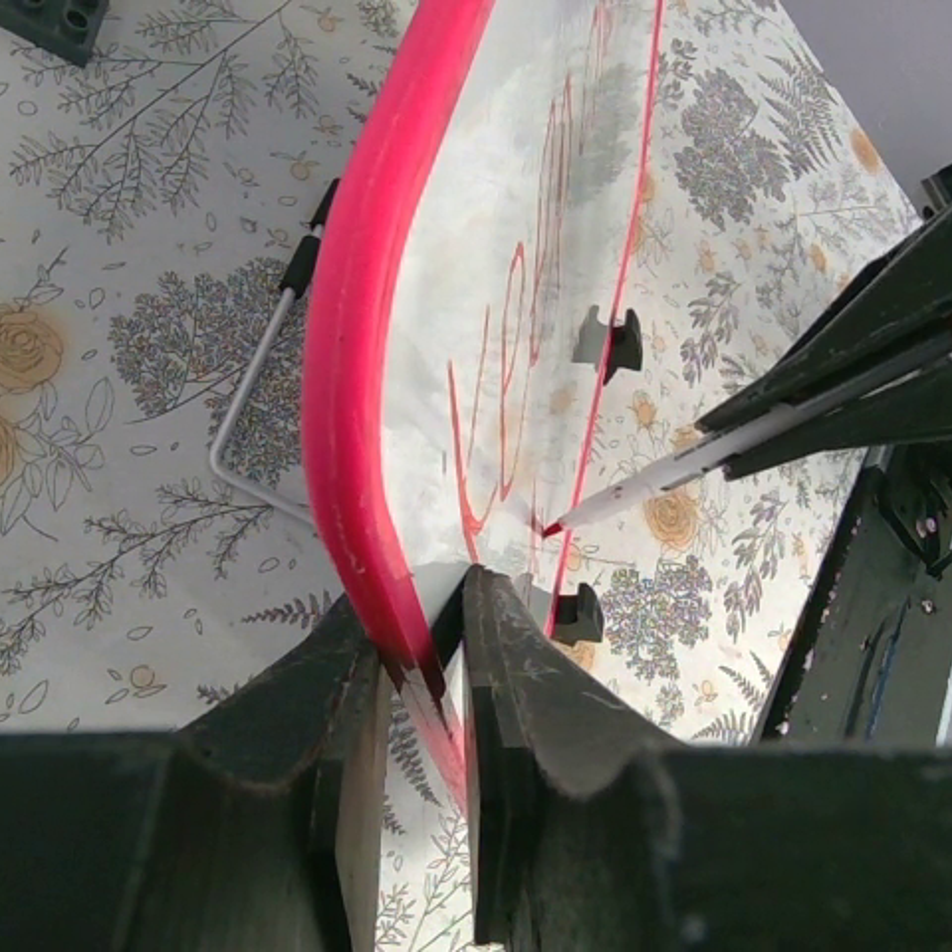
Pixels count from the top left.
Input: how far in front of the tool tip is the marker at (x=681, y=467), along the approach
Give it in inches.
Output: Roughly 3.3 inches.
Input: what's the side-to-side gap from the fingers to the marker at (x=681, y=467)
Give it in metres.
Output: Right 0.070 metres.
